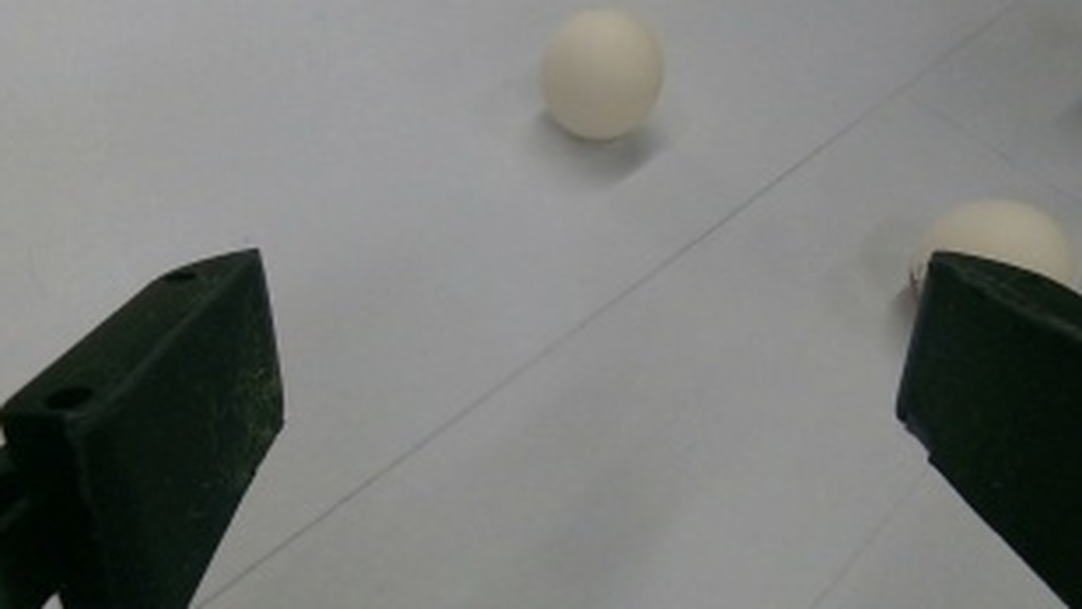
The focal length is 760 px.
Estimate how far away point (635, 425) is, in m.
0.199
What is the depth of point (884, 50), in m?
0.306
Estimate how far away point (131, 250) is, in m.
0.214
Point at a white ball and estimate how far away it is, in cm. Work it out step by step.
Pixel: (600, 57)
Opposite edges: (604, 12), (604, 138)
Apparent span = 138 - 12 = 126 px
True span ~ 3.7 cm
Depth = focal length * true span / apparent span = 760 * 3.7 / 126 = 22.3 cm
